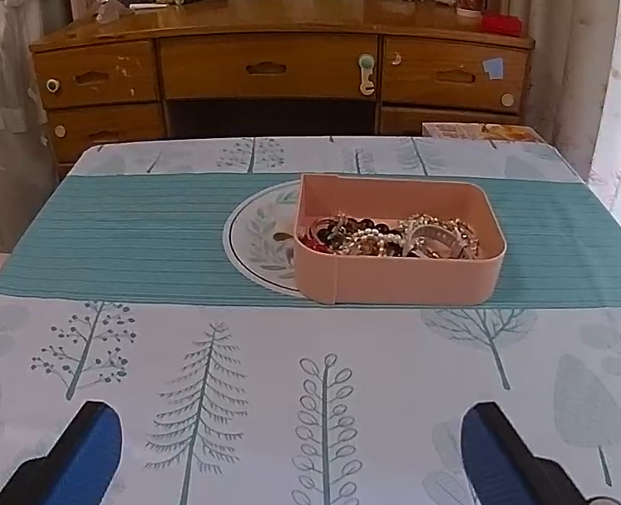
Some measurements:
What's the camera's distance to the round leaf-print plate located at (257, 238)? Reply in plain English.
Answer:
Its depth is about 0.484 m.
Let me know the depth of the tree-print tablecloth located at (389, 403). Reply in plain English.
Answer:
Roughly 0.329 m from the viewpoint.
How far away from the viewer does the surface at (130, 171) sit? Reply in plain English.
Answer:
Close to 0.605 m.
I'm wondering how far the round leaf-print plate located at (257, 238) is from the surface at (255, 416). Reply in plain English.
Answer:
approx 0.202 m
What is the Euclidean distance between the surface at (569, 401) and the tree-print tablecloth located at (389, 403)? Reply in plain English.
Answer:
They're about 0.132 m apart.
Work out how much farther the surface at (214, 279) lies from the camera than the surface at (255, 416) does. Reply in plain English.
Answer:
The surface at (214, 279) sits 0.115 m further back.
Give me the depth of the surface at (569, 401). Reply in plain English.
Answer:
That's 0.321 m.
